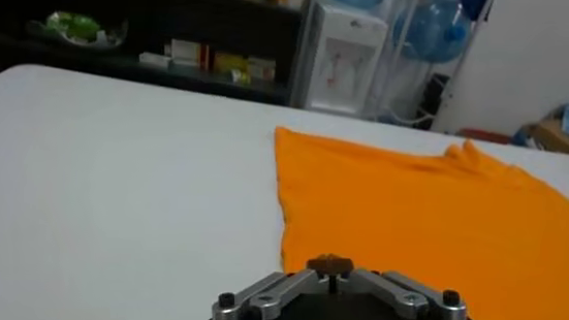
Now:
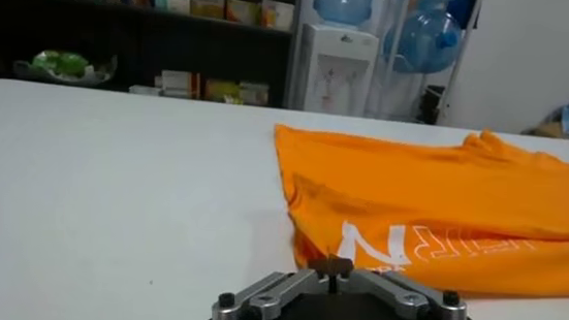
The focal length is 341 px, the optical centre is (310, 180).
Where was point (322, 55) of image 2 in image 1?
[331, 39]
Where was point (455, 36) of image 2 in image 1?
[464, 30]
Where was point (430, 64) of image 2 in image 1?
[436, 54]
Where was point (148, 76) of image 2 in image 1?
[157, 43]
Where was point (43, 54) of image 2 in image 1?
[56, 15]
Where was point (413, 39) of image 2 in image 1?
[423, 27]
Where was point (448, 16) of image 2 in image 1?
[459, 6]
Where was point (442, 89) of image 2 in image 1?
[447, 79]
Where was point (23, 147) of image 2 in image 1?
[60, 141]
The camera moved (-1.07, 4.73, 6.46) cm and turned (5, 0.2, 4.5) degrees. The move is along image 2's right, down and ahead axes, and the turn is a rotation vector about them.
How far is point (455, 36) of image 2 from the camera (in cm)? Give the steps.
Match in image 1: (464, 30)
Lens distortion: small
Without the rotation = (464, 30) rotated by (-5, -0.2, -4.5) degrees = (447, 53)
Shift in y = 53 − 36 = 17 px
Pixels from centre = 53 − 180 = -127 px
Depth = (focal length × move down − pixels from centre × move ahead) ÷ shift = (341 × 4.73 − (-127) × 6.46) ÷ 17 = (1612.93 − (-820.42)) ÷ 17 = 2433.35 ÷ 17 = 143.1 cm
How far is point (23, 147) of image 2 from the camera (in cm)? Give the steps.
Match in image 1: (60, 141)
Lens distortion: small
Without the rotation = (60, 141) rotated by (-5, -0.2, -4.5) degrees = (58, 191)
Shift in y = 191 − 147 = 44 px
Pixels from centre = 191 − 180 = 11 px
Depth = (focal length × move down − pixels from centre × move ahead) ÷ shift = (341 × 4.73 − 11 × 6.46) ÷ 44 = (1612.93 − 71.06) ÷ 44 = 1541.87 ÷ 44 = 35.0 cm
